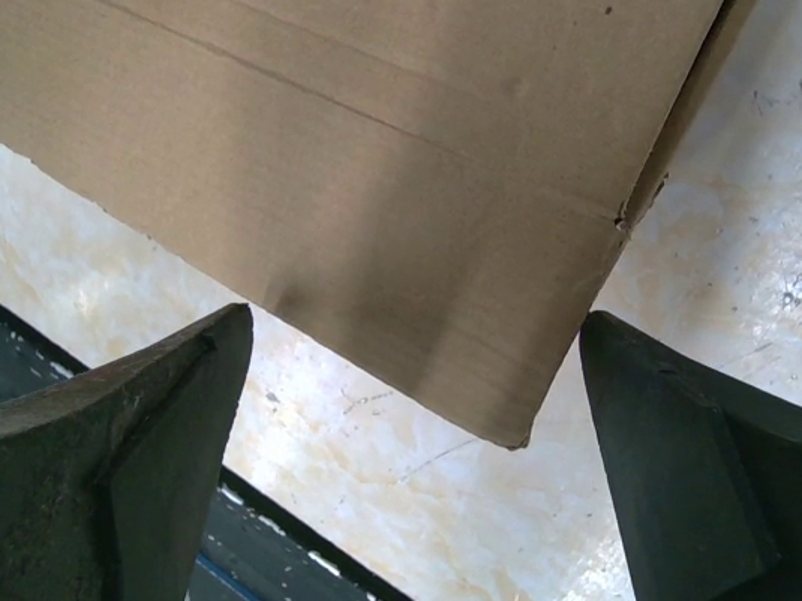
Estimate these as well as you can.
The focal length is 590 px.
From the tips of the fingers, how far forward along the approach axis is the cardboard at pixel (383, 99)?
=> 3.1 cm.
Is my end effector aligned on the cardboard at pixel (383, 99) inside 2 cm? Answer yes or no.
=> No.
